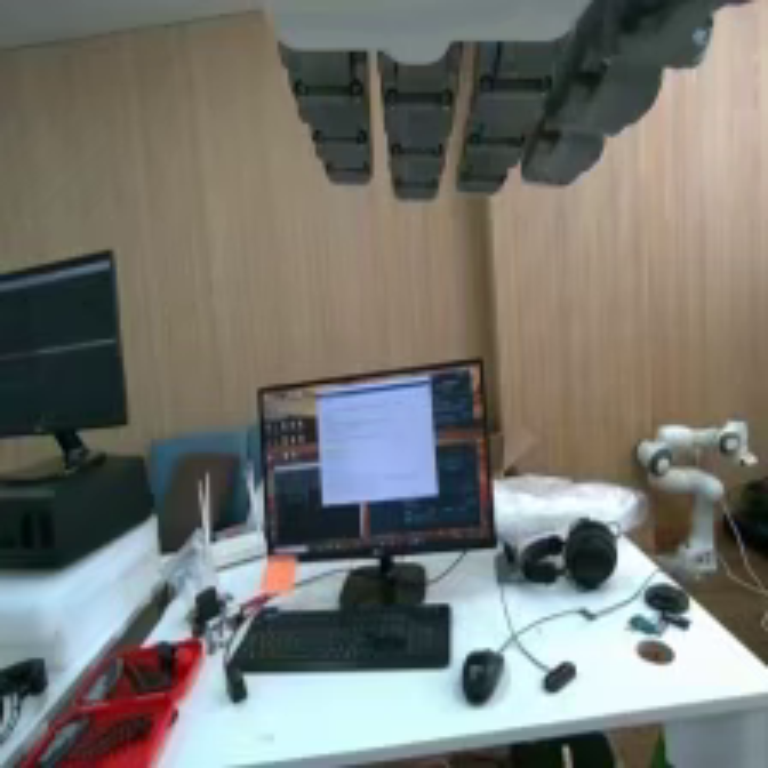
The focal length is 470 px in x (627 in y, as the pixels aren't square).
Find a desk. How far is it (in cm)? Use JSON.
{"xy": [529, 721], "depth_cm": 73.4}
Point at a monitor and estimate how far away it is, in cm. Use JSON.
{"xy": [378, 461], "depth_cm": 109.9}
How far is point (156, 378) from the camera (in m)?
2.70
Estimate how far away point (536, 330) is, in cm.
253.4
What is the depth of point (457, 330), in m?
2.70
